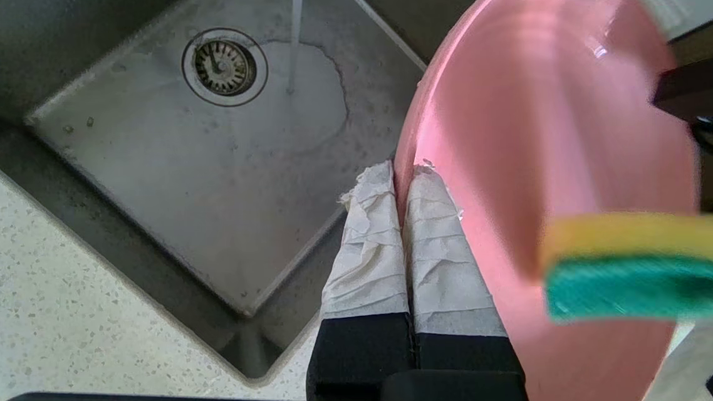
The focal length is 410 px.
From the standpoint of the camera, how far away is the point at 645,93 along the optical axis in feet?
0.626

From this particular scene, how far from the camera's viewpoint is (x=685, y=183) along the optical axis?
0.195 metres

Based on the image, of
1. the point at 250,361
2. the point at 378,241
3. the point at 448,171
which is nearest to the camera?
the point at 378,241

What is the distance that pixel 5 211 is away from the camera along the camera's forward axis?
303 millimetres

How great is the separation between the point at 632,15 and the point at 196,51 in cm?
55.3

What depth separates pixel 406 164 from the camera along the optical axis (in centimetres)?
11.9

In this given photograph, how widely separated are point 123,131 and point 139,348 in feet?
1.104

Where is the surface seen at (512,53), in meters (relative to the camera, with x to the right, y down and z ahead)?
(0.061, -0.058, 0.161)

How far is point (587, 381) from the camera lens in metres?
0.177

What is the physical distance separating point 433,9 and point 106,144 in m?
0.473

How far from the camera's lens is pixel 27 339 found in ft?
0.965

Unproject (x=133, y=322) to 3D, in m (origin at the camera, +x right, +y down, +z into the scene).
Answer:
(-0.171, 0.094, 0.315)

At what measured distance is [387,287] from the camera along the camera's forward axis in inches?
3.31

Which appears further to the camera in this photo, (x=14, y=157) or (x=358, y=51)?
(x=358, y=51)

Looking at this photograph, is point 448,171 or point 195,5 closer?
point 448,171

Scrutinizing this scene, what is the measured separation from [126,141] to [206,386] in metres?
0.363

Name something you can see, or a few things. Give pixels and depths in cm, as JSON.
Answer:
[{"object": "basin", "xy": [192, 171], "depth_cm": 55.6}, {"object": "drain strainer", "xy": [224, 65], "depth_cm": 59.2}, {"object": "plate", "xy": [549, 121], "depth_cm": 18.2}]

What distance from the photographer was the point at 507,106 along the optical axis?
16.7cm
